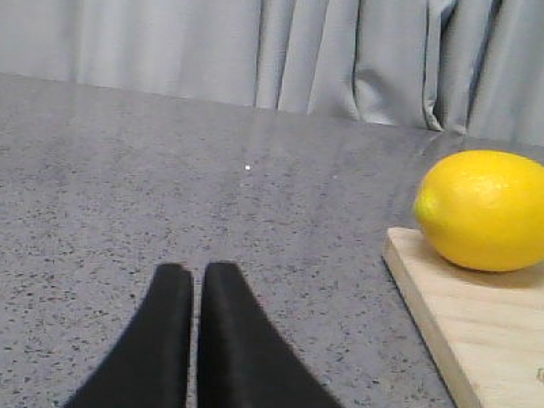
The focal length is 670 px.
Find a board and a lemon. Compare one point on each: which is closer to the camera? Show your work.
Board: pixel (531, 344), depth ≈ 30.1 cm
Lemon: pixel (491, 209), depth ≈ 33.6 cm
Compare the depths: 30.1 < 33.6
Closer: board
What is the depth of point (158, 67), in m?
0.723
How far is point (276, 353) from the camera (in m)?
0.084
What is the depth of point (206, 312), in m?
0.095
